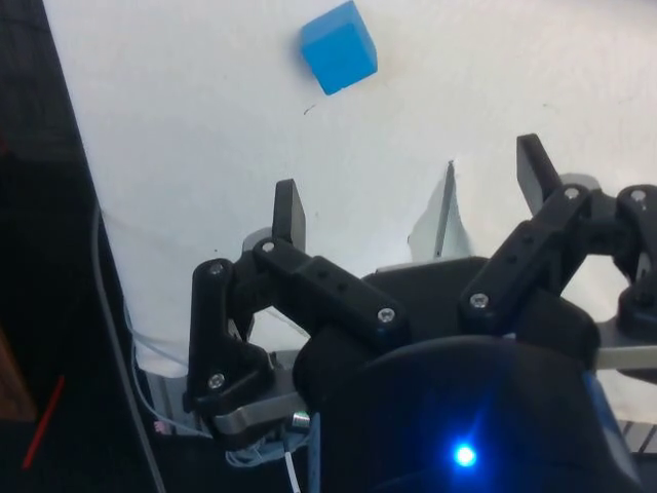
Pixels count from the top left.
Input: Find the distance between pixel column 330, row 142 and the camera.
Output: ~63.4 cm.
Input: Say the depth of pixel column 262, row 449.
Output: ~94.8 cm.
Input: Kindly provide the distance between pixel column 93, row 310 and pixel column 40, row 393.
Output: ~19.5 cm.
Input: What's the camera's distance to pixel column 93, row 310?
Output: ~119.2 cm.
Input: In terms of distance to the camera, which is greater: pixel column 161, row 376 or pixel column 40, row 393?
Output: Pixel column 40, row 393.
